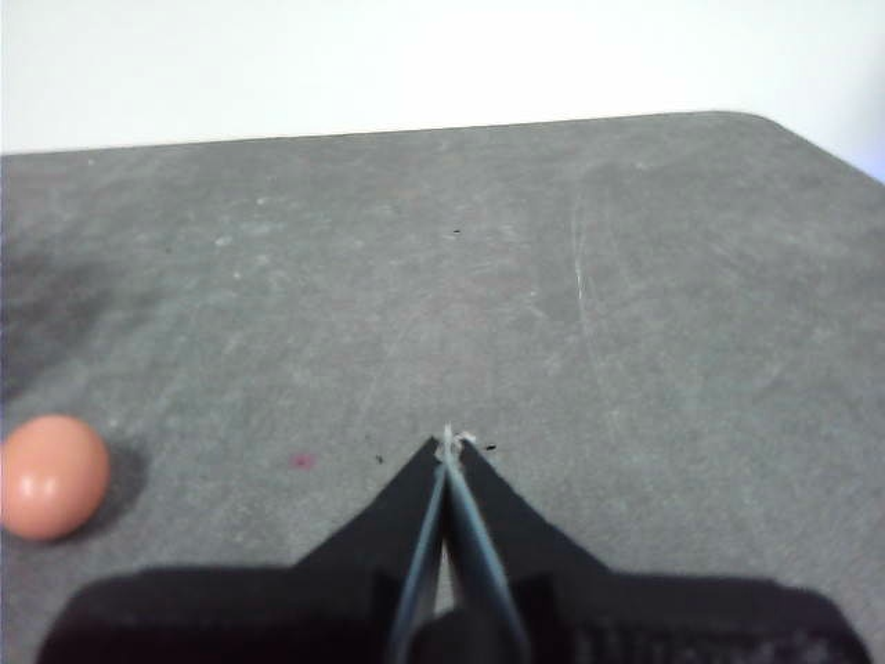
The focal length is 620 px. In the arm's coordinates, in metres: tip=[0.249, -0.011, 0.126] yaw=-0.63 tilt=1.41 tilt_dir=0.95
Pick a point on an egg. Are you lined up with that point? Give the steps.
Egg: pixel (51, 477)
Going straight down, the gripper lands: below the picture
Error right in the picture ≈ -0.161 m
Error up in the picture ≈ 0.082 m
Picture right, in the arm's axes = (cos(yaw), sin(yaw)) = (cos(-0.63), sin(-0.63)) = (0.808, -0.589)
Picture up, in the arm's axes = (-sin(yaw), cos(yaw)) = (0.589, 0.808)
Move = error right * picture right + error up * picture up = -0.161 * (0.808, -0.589) + 0.082 * (0.589, 0.808) = (-0.082, 0.161) m
Goal = tip + move = (0.249, -0.011) + (-0.082, 0.161) = (0.167, 0.150) m
Length of the move = sqrt((-0.082)^2 + 0.161^2) = 0.181 m
Lined up (within 0.02 m)? 0.181 >= 0.02, so no
